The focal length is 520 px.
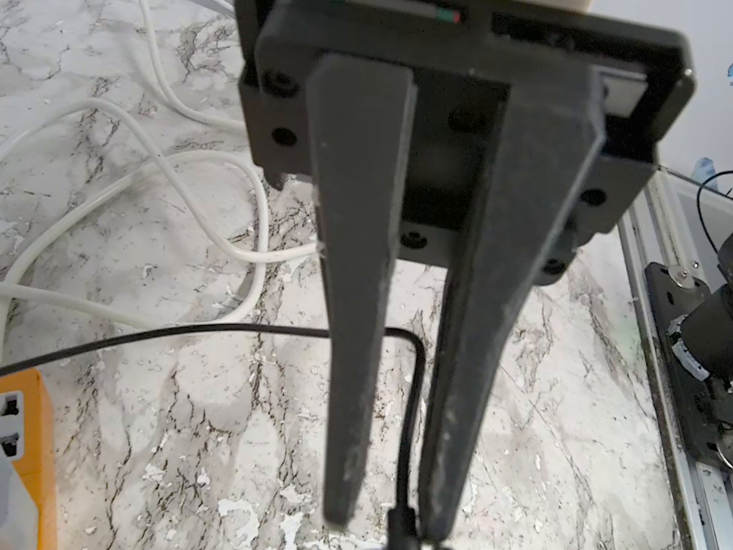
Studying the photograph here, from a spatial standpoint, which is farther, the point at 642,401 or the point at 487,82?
the point at 642,401

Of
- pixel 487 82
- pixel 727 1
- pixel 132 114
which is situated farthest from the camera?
pixel 727 1

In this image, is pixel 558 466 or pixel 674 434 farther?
pixel 674 434

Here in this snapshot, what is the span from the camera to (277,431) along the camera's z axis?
320 mm

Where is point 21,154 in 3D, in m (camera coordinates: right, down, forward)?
(-0.248, -0.082, 0.393)

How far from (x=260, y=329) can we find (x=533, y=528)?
213 millimetres

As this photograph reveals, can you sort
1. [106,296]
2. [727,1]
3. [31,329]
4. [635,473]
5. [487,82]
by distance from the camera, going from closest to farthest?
[487,82] < [31,329] < [106,296] < [635,473] < [727,1]

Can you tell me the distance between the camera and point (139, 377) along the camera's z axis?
31.8 centimetres

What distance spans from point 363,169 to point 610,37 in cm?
5.1

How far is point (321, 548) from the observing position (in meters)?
0.288

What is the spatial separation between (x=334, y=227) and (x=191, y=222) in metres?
0.334

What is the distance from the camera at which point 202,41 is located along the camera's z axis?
539 mm

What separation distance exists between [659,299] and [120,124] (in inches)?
19.61

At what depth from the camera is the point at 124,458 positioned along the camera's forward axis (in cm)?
28.9

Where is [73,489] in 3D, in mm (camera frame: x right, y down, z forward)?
(-148, 102, 275)

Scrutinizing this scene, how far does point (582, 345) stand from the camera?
0.434 m

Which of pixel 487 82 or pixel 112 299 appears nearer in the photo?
pixel 487 82

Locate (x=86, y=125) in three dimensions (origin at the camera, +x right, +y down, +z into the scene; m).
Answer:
(-0.221, -0.111, 0.428)

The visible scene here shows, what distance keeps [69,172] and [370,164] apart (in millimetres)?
381

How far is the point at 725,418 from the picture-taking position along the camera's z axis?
40.1cm

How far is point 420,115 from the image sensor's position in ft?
0.309

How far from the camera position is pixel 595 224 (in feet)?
0.374

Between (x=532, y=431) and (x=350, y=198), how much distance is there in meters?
0.328
